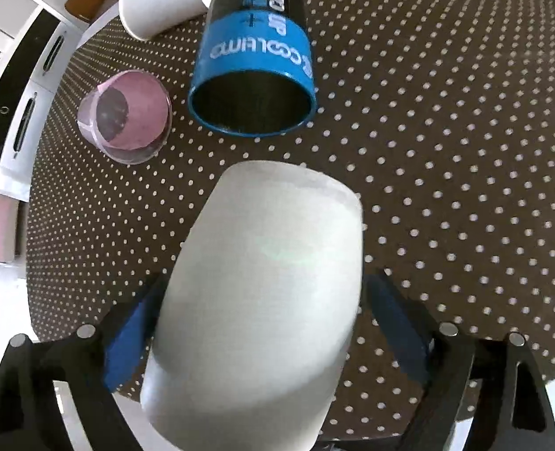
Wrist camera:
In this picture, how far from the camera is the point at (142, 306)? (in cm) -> 8.8 cm.
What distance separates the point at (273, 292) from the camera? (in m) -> 0.081 m.
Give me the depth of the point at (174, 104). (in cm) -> 19.9 cm.
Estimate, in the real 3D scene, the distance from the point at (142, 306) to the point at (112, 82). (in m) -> 0.147 m.
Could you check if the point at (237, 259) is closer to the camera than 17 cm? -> Yes.
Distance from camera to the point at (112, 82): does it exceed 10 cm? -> Yes.
